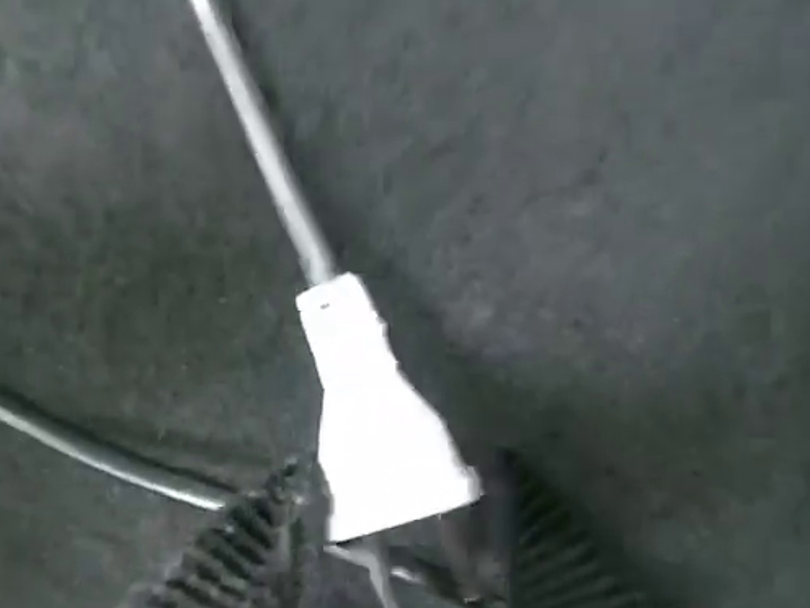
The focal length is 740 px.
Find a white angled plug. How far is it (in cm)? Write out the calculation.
Location: (391, 461)
Opposite edges: (336, 278), (407, 521)
Size in pixels = sqrt((407 - 336)^2 + (521 - 278)^2) = 253 px
Real size: about 4.2 cm
Distance = focal length * real size / size in pixels = 740 * 4.2 / 253 = 12.3 cm
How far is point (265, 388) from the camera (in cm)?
13.6
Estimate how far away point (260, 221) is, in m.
0.123
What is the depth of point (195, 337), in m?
0.132
